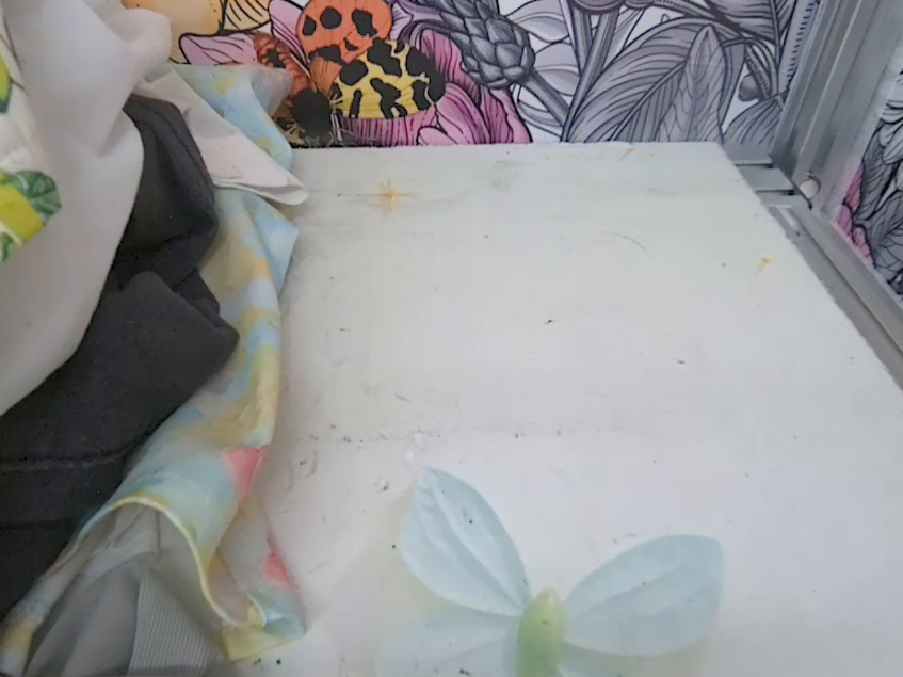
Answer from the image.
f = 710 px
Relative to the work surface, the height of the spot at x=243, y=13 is 6 cm.
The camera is 20 cm above the work surface.
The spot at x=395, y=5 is 6 cm above the work surface.
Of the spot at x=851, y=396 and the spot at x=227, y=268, the spot at x=851, y=396 is lower.
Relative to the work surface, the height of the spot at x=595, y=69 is 3 cm.
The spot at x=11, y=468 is 5 cm above the work surface.
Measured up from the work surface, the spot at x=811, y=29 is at 5 cm.
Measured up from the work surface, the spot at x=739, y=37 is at 5 cm.
